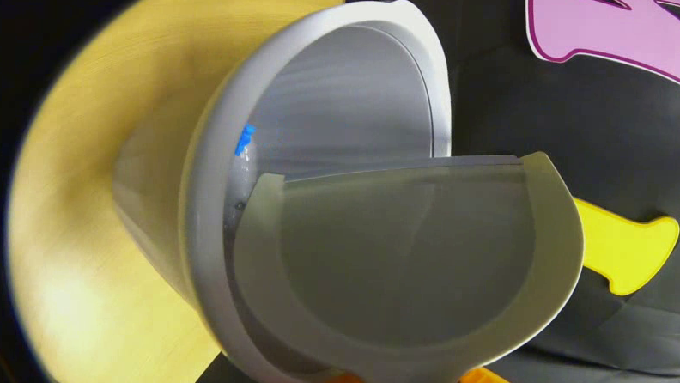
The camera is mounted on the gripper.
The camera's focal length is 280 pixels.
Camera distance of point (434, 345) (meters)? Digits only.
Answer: 0.109
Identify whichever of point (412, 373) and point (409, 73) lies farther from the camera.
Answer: point (409, 73)
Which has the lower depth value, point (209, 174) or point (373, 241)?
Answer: point (209, 174)
